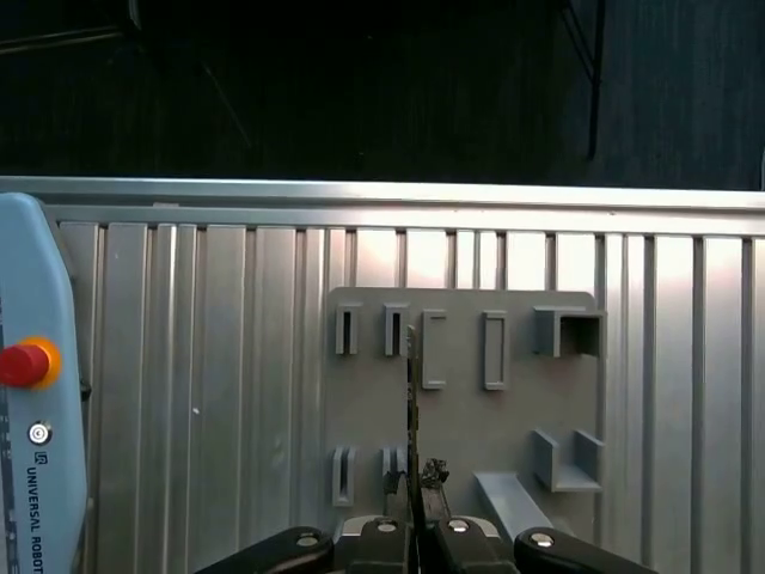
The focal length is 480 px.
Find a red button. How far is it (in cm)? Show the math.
Pixel: (25, 364)
Edge pixels: (25, 344), (25, 386)
Size in pixels = 386 − 344 = 42 px
True size ≈ 2.8 cm
Depth = focal length × true size / size in pixels = 480 × 2.8 / 42 = 32.0 cm
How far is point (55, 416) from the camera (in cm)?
32.9
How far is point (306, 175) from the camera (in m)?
1.18
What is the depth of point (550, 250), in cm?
37.7
